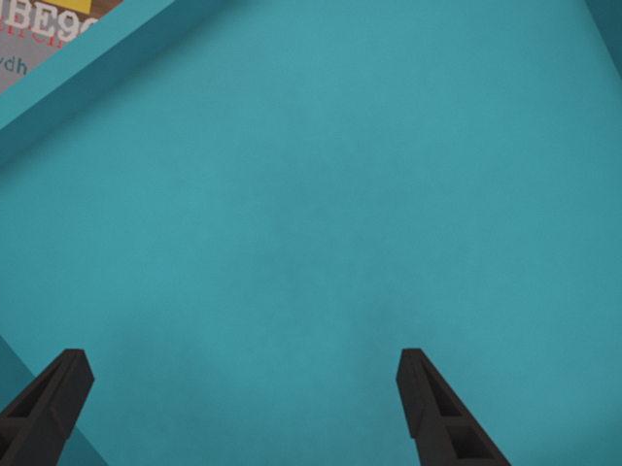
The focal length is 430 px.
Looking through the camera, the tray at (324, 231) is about 15.7 cm away.
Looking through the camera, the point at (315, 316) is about 16.4 cm away.
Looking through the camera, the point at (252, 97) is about 14.6 cm away.
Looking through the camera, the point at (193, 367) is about 16.7 cm away.
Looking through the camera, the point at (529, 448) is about 17.8 cm away.
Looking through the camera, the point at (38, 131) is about 14.1 cm away.
